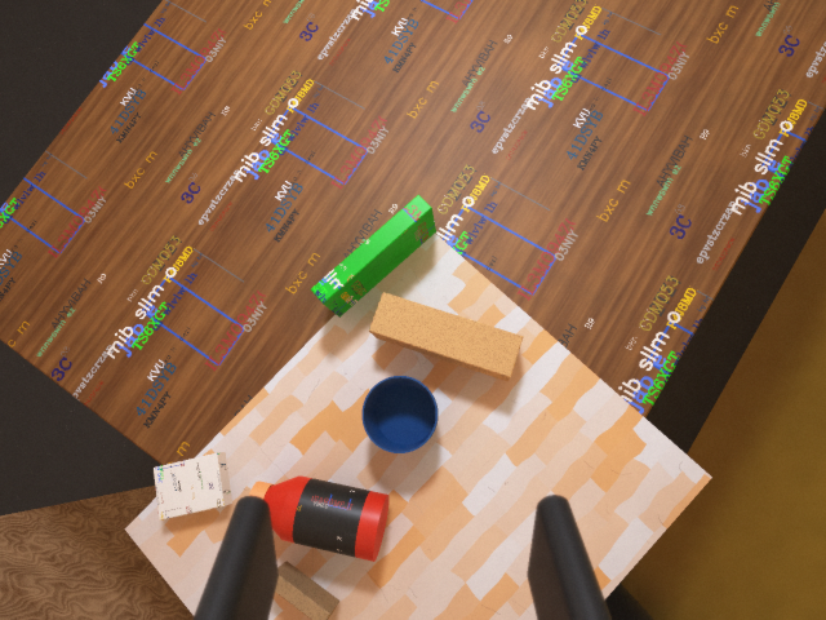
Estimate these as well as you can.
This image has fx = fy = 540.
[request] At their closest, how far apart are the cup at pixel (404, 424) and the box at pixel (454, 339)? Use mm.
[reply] about 26 mm
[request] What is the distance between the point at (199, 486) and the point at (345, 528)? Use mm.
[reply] about 147 mm
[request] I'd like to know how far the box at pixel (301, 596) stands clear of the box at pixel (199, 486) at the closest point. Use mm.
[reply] about 71 mm
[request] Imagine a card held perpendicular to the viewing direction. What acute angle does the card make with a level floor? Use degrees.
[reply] about 13°
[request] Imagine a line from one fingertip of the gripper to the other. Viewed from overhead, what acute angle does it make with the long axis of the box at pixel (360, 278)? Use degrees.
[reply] about 42°
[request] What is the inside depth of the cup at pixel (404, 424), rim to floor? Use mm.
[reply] about 42 mm
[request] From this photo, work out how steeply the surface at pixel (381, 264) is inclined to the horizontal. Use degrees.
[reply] about 90°
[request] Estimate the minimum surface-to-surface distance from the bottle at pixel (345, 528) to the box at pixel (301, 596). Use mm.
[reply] about 23 mm
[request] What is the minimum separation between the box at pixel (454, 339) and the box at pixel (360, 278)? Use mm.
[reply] about 21 mm
